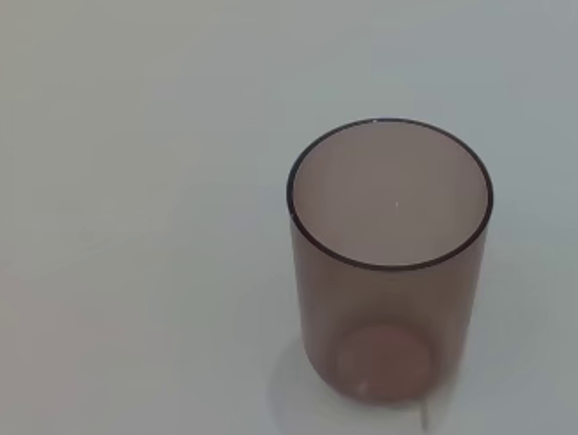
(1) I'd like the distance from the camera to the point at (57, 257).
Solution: 17.7 in
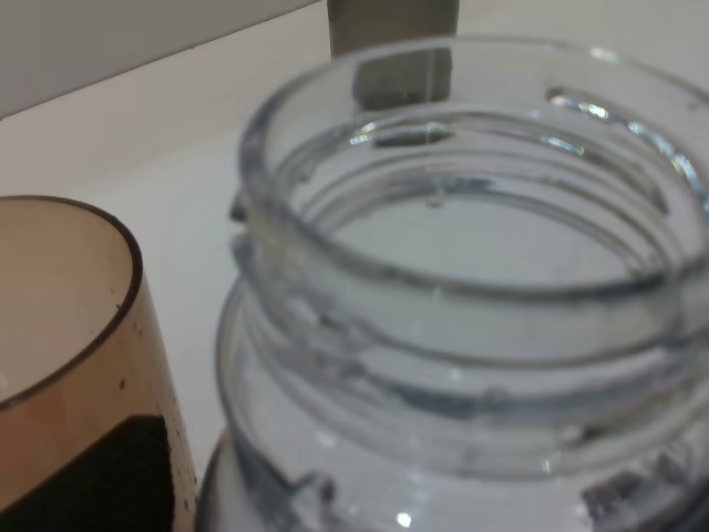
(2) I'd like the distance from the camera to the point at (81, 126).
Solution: 14.2 in
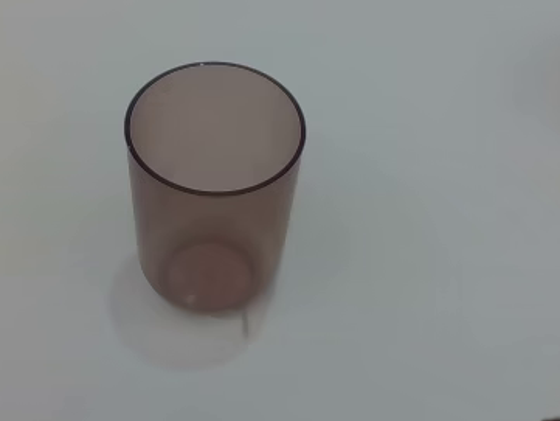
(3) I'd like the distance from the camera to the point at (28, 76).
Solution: 18.9 in
